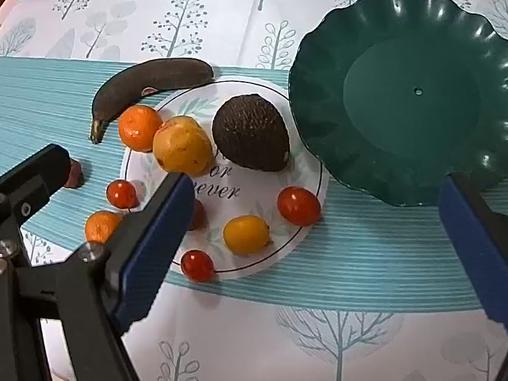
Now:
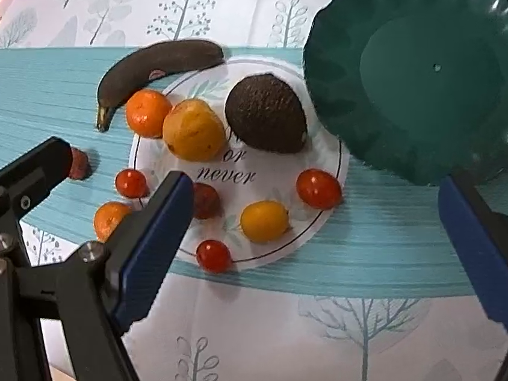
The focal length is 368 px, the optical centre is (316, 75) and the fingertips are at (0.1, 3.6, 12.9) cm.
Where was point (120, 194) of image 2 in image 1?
[111, 204]
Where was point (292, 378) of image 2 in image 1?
out of view
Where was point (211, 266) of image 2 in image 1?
[195, 275]
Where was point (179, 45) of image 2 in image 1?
[171, 63]
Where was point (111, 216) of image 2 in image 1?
[102, 224]
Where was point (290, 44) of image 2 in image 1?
[277, 65]
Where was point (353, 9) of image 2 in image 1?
[339, 32]
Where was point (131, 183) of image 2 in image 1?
[121, 194]
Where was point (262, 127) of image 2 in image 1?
[247, 145]
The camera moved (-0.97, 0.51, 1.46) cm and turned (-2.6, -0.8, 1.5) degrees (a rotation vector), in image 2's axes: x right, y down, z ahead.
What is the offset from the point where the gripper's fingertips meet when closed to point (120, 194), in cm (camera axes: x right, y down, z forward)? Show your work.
Same point in image 1: (111, 204)
Lens distortion: too large to triangulate
Depth ~ 27.8 cm
Right of the camera ~ -17.1 cm
Down from the camera ~ 10.4 cm
From the fingertips = (right, down, depth) - fingertips = (-17.1, 10.4, 27.8) - (0.1, 3.6, 12.9) = (-17.2, 6.8, 14.9) cm
Between the fingers? no
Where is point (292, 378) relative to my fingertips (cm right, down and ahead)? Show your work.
Same point in image 1: out of view, so can't triangulate
Depth ~ 20.2 cm
Right of the camera ~ -1.7 cm
Down from the camera ~ 22.2 cm
From the fingertips = (right, down, depth) - fingertips = (-1.7, 22.2, 20.2) - (0.1, 3.6, 12.9) = (-1.8, 18.6, 7.3) cm
Between the fingers? no
